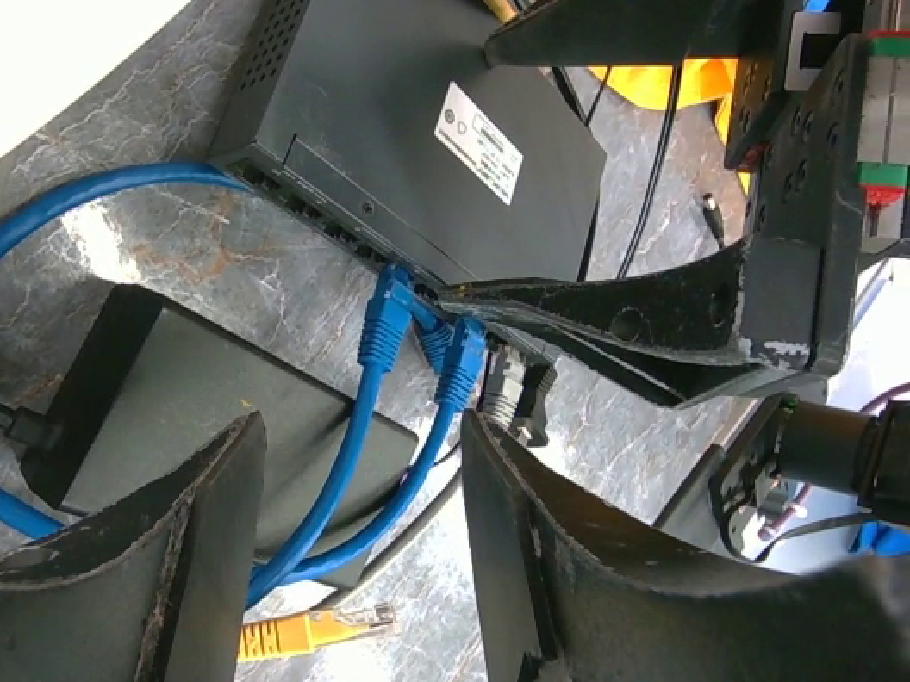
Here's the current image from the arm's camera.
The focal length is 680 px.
The side of the image the white label must move toward to reach the yellow plug is the left.
The vertical direction in the picture that takes the yellow plug to the white label is up.
